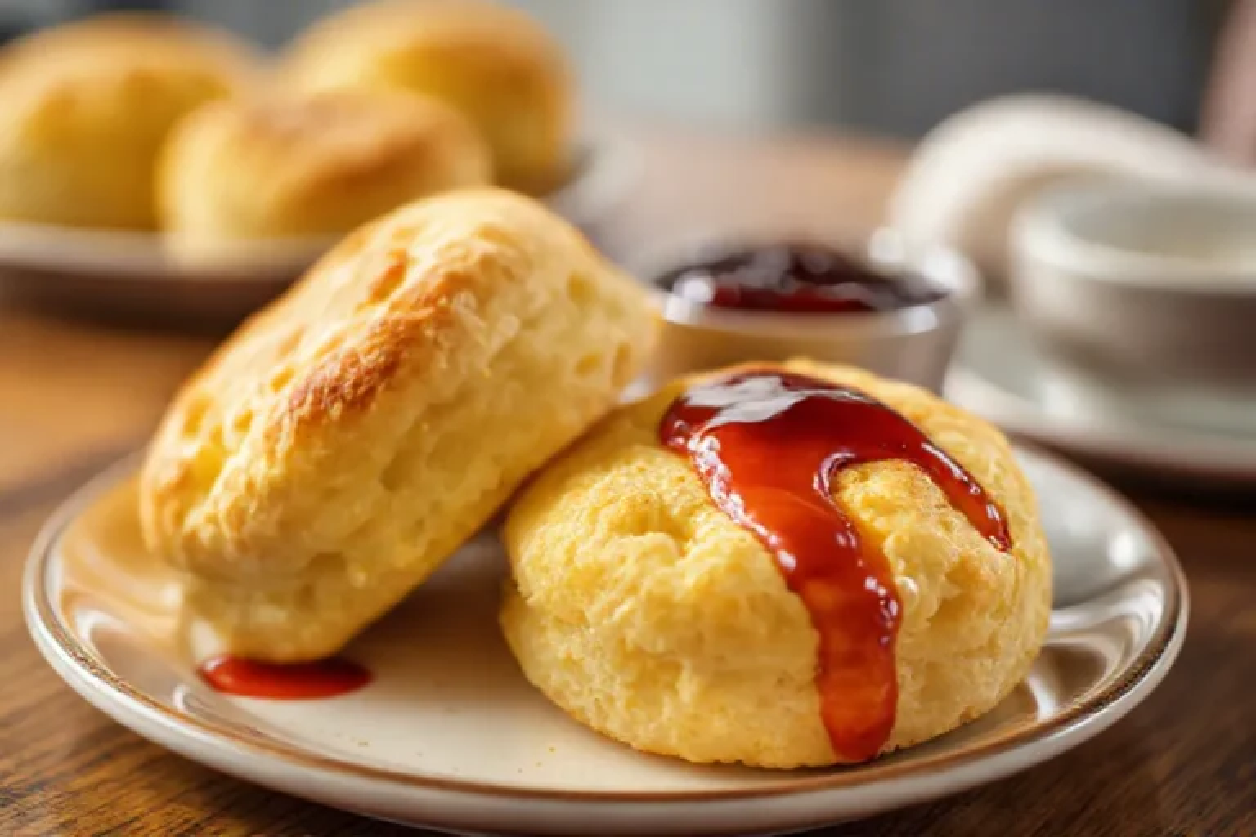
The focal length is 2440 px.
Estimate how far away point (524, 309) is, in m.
0.360
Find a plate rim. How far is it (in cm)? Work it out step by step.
Position in the image: (792, 787)
Edge pixels: (56, 672), (1135, 705)
Size in pixels = √((1135 - 56)² + (705 - 672)²) = 1080 px
Actual size ≈ 14.5 cm
Distance from the camera = focal length × actual size / size in pixels = 2440 × 14.5 / 1080 = 32.8 cm
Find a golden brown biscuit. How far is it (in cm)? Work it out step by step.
Position in the image: (733, 612)
Edge pixels: (507, 602), (1047, 582)
Size in pixels = √((1047 - 507)² + (602 - 582)²) = 540 px
Actual size ≈ 7.4 cm
Distance from the camera = focal length × actual size / size in pixels = 2440 × 7.4 / 540 = 33.4 cm
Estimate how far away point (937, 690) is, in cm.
33.2
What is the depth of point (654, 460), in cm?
35.4
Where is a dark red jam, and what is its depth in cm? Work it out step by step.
Position in the image: (810, 532)
Edge pixels: (758, 371), (892, 728)
Size in pixels = √((892 - 758)² + (728 - 371)²) = 381 px
Actual size ≈ 5.3 cm
Distance from the camera = focal length × actual size / size in pixels = 2440 × 5.3 / 381 = 33.9 cm
